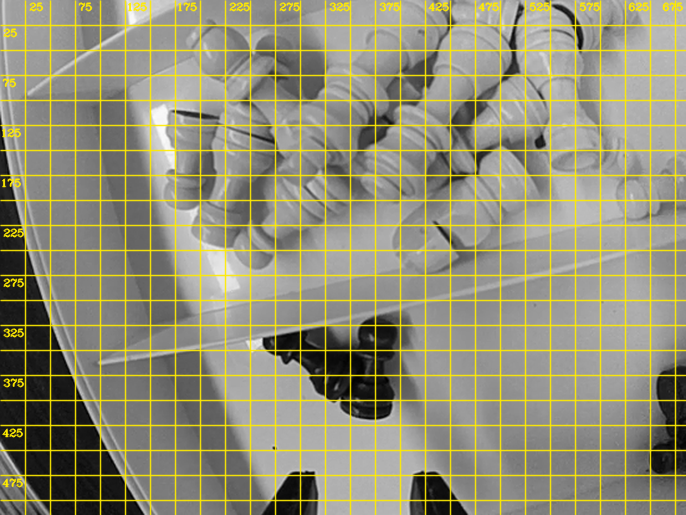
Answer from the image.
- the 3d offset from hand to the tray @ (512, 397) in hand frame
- Estimate: 4.7 cm right, 0.1 cm up and 3.3 cm forward.
